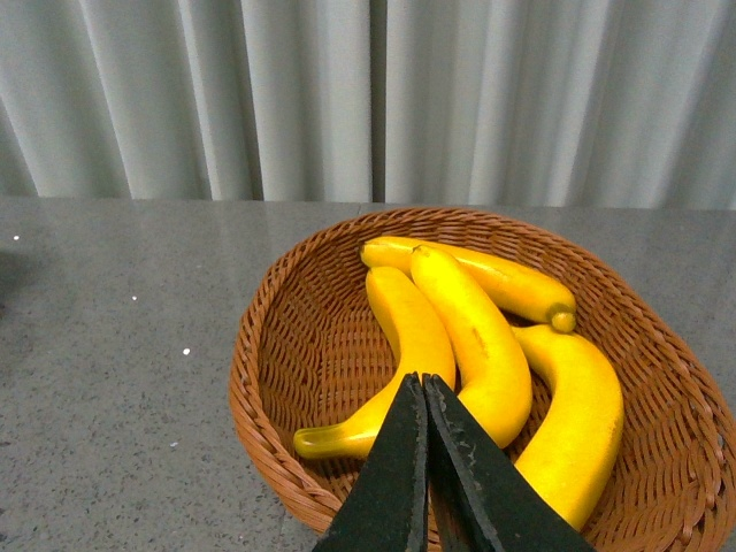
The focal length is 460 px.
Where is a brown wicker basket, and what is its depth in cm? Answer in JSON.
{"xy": [313, 357], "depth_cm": 32.6}
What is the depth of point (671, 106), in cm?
56.4
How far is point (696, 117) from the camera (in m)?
0.575
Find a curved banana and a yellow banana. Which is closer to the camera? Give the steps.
Curved banana: pixel (409, 322), depth ≈ 30.7 cm
Yellow banana: pixel (495, 393), depth ≈ 24.6 cm
Compare the depths: 24.6 < 30.7
Answer: yellow banana
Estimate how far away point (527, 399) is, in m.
0.252
